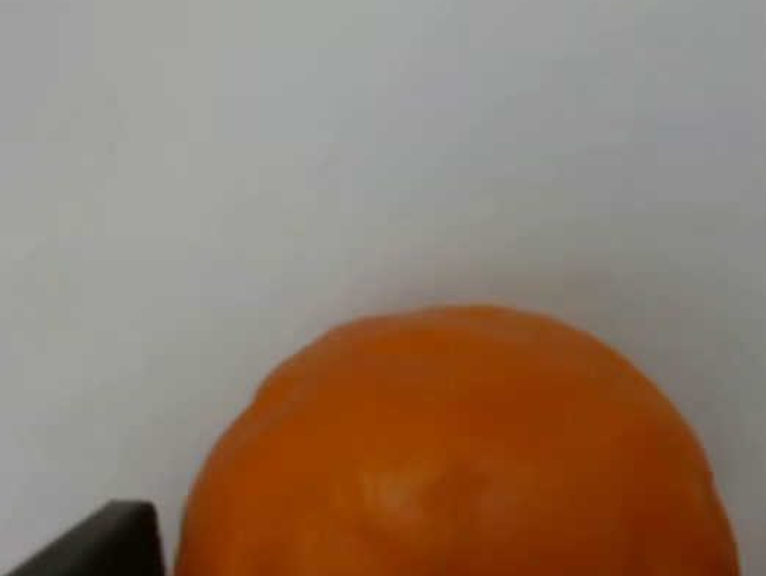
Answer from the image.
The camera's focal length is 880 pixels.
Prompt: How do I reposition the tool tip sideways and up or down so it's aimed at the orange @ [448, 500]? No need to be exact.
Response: Left 0.01 meters, up 0.03 meters

